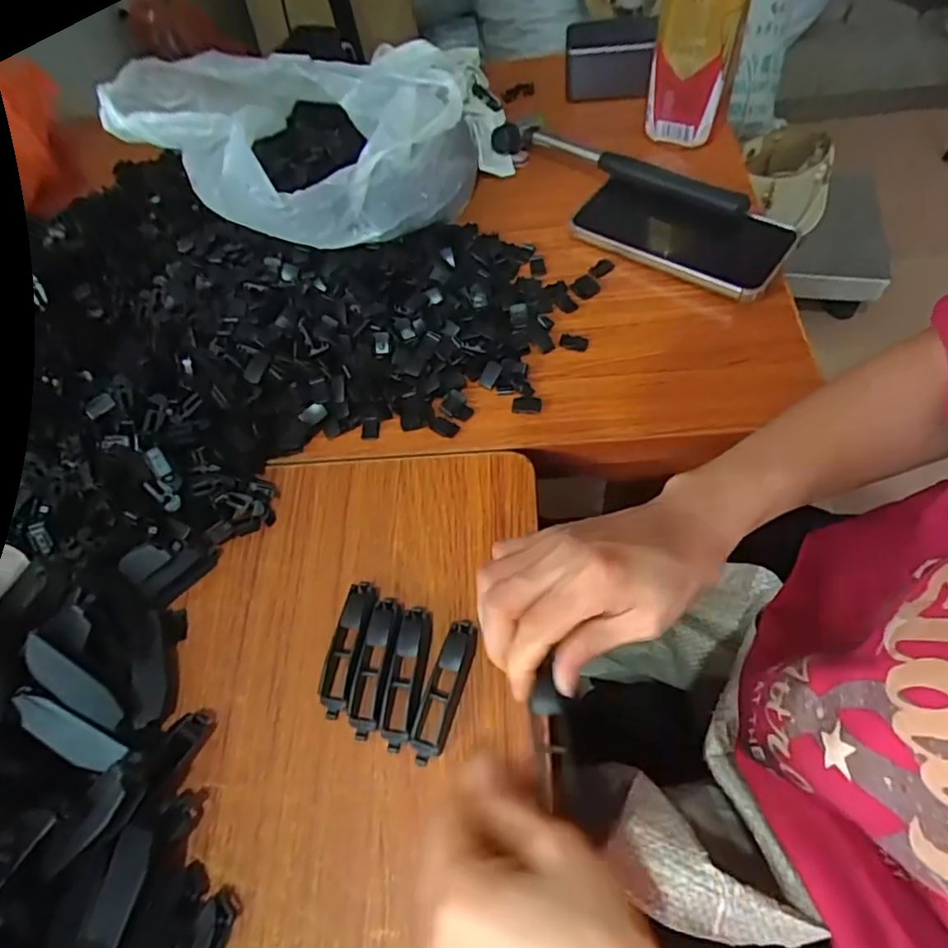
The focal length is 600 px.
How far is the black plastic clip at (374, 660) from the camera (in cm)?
34.6
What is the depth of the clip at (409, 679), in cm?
34.1
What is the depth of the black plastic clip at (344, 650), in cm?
35.1
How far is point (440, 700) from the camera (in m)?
0.329
